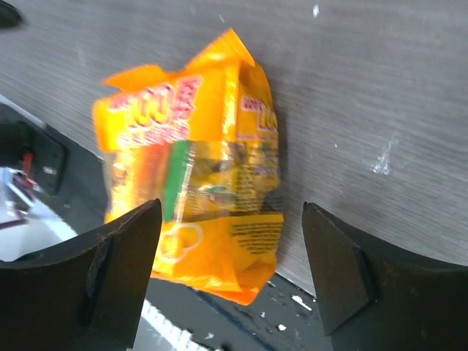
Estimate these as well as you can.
> Moving forward 24 millimetres along where it's aimed, does the hand stay short of the orange-yellow bag @ (189, 135)? (yes/no)
yes
> L/R offset to the orange-yellow bag @ (189, 135) from the tips (mm)? No need to be exact. Don't use digits.
left: twenty-six millimetres
